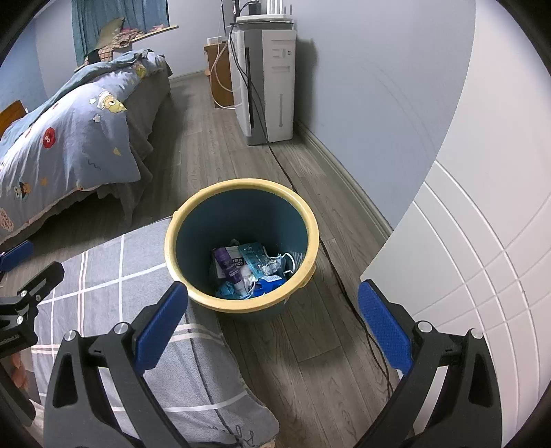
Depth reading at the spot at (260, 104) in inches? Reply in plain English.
The distance from the camera to the spot at (260, 104) is 32.4 inches.
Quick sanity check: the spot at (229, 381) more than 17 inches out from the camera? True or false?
False
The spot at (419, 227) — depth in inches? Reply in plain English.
In this image, the depth of the spot at (419, 227) is roughly 12.0 inches.
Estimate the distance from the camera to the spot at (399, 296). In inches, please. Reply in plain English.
The z-distance from the camera to the spot at (399, 296) is 15.0 inches.
